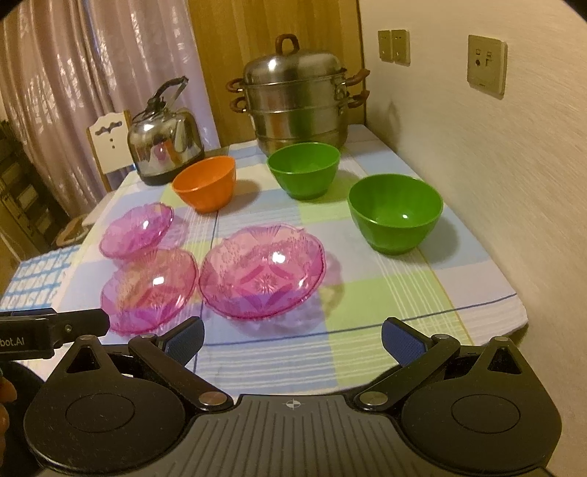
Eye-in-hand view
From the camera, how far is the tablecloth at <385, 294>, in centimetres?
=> 35 centimetres from the camera.
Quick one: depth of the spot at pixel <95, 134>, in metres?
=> Somewhere near 1.36 metres.
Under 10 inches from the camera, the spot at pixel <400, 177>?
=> no
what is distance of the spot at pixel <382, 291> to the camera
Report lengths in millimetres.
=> The depth is 358 millimetres.
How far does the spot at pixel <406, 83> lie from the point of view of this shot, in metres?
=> Looks like 0.51 metres.
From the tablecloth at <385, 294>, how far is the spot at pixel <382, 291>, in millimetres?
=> Roughly 6 millimetres.
